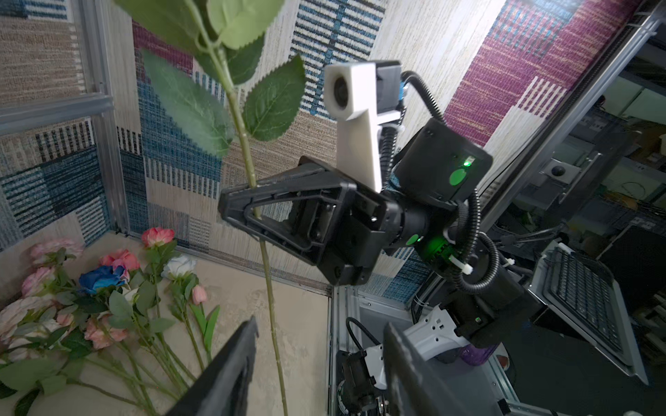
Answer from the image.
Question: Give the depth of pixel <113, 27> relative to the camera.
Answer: 19.5 inches

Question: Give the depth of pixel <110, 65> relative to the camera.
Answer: 21.0 inches

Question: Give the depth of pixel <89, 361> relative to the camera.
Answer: 17.9 inches

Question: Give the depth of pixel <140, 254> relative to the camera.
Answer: 26.5 inches

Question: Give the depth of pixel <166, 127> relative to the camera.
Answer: 23.4 inches

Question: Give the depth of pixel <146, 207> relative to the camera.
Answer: 28.8 inches

